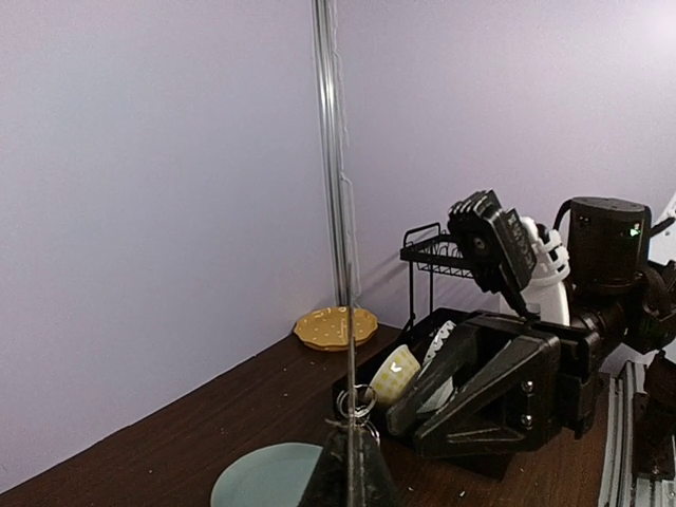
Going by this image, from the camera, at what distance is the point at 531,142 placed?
591mm

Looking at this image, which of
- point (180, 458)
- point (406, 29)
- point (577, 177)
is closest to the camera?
point (180, 458)

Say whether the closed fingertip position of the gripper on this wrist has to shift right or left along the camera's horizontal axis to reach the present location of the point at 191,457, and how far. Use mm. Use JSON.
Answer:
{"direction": "left", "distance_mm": 243}

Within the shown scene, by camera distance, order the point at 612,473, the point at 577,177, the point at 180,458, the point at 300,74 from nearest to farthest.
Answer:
the point at 612,473 < the point at 180,458 < the point at 577,177 < the point at 300,74

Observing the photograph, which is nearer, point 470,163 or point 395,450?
point 395,450

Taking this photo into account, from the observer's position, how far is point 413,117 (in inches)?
28.53

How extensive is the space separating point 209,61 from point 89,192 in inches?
13.13

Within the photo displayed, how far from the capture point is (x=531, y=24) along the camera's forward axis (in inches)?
19.93

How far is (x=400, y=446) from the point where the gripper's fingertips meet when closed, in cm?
44.5

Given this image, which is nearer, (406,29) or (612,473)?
(612,473)

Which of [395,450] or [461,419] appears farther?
[395,450]

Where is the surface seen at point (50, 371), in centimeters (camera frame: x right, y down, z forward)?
(-46.8, 16.8, 40.5)

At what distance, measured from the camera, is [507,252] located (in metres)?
0.162

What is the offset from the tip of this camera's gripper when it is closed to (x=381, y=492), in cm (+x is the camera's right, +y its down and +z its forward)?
(0.6, -0.6, -3.2)

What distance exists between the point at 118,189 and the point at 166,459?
0.436 m

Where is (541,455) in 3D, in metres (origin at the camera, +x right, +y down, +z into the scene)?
(0.277, 0.275, 0.408)

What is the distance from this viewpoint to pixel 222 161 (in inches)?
25.13

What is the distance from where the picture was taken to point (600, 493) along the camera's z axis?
316 mm

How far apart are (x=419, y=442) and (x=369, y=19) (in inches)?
33.89

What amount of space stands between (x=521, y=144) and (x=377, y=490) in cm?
69.2

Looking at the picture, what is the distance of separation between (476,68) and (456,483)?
2.372ft

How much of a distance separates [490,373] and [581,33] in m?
0.662

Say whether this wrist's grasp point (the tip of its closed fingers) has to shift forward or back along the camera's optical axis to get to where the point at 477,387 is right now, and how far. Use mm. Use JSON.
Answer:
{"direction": "forward", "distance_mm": 63}

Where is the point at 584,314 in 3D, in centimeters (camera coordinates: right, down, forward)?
(15.7, 3.3, 19.9)

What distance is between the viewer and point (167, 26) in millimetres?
484

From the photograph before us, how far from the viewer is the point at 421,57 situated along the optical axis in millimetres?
666

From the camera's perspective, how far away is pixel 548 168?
586mm
